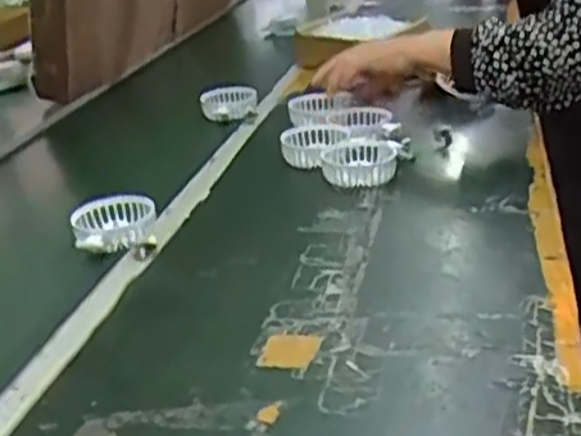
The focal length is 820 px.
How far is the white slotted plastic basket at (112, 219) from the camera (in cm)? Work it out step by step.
Endpoints: (71, 231), (156, 214)
True size ≈ 9.7 cm
Apparent size = √((156 - 71)² + (231 - 214)²) = 87 px
Distance from the camera = focal length × true size / apparent size = 820 × 9.7 / 87 = 91.4 cm
